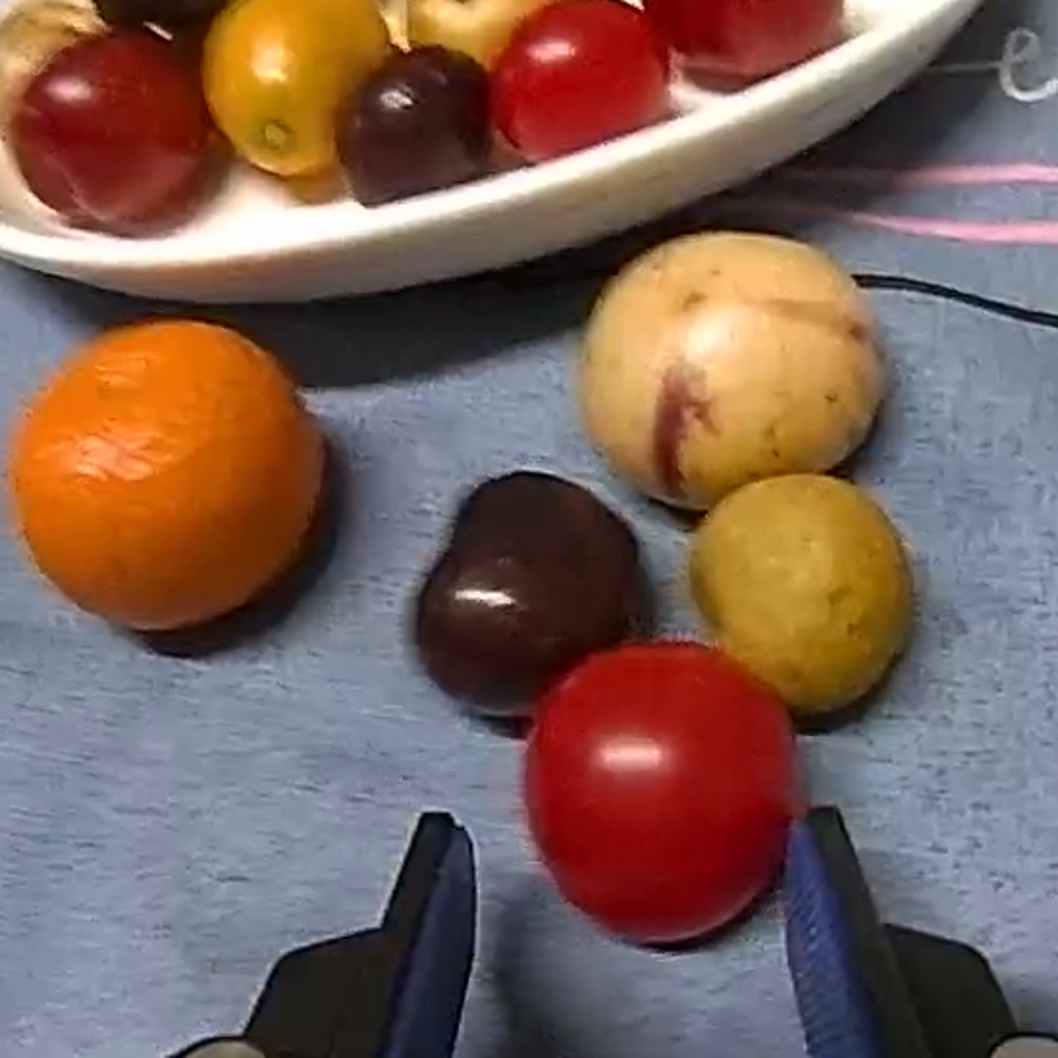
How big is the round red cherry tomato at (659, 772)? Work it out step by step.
Real size ≈ 3.2 cm
Edges: (645, 641), (679, 946)
Size in pixels = √((679 - 645)² + (946 - 641)²) = 307 px
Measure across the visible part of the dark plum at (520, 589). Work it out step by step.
Real size ≈ 3.0 cm
Edges: (420, 662), (621, 518)
Size in pixels = √((621 - 420)² + (662 - 518)²) = 247 px
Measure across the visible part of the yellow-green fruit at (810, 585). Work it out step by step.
Real size ≈ 2.9 cm
Edges: (713, 502), (898, 662)
Size in pixels = √((898 - 713)² + (662 - 502)²) = 245 px
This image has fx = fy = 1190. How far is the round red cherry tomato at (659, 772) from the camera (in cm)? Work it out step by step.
Depth = focal length × real size / size in pixels = 1190 × 3.2 / 307 = 12.4 cm
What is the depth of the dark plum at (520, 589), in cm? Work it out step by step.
Depth = focal length × real size / size in pixels = 1190 × 3.0 / 247 = 14.5 cm
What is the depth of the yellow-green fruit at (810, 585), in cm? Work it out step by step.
Depth = focal length × real size / size in pixels = 1190 × 2.9 / 245 = 14.1 cm
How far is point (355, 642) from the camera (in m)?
0.16
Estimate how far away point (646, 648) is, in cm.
12.4
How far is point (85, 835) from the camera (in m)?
0.15
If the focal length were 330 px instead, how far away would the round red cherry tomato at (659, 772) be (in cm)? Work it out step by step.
Depth = focal length × real size / size in pixels = 330 × 3.2 / 307 = 3.4 cm
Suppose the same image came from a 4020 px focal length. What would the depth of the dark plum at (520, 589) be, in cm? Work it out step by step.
Depth = focal length × real size / size in pixels = 4020 × 3.0 / 247 = 48.8 cm
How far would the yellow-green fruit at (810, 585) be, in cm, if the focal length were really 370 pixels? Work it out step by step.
Depth = focal length × real size / size in pixels = 370 × 2.9 / 245 = 4.4 cm
